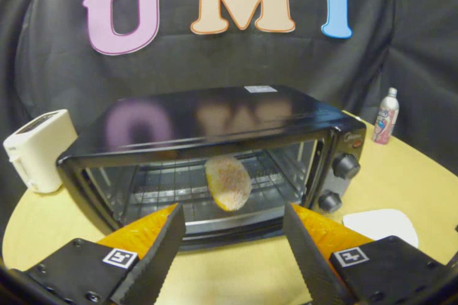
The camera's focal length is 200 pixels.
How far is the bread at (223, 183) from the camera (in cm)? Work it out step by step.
Real size ≈ 5.1 cm
Opposite edges: (208, 186), (251, 179)
Apparent size = √((251 - 208)² + (186 - 179)²) = 44 px
Distance = focal length · real size / apparent size = 200 · 5.1 / 44 = 23.2 cm
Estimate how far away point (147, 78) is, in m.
0.592
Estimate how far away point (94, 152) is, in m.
0.139
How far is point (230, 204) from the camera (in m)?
0.207
